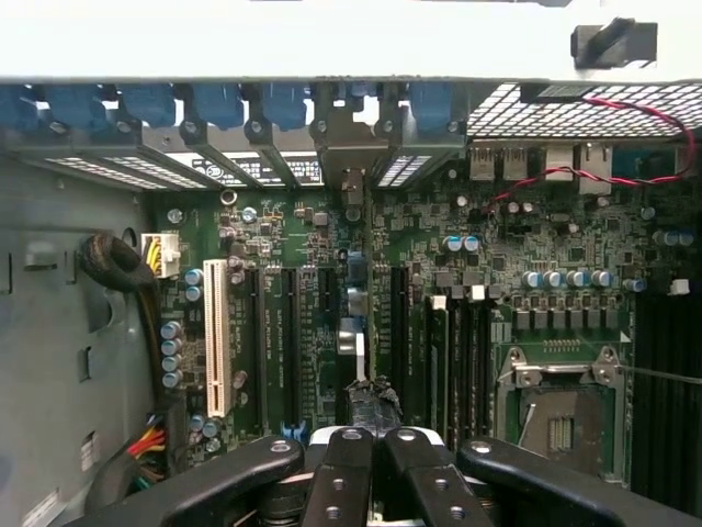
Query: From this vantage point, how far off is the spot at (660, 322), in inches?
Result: Looks like 9.8in.
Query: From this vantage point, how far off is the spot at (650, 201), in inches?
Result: Looks like 9.8in.
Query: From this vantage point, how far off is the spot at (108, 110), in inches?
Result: Looks like 5.2in.
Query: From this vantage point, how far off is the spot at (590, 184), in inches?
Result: Looks like 8.6in.
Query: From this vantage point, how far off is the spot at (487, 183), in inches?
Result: Looks like 9.5in.
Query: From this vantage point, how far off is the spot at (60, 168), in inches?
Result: Looks like 6.3in.
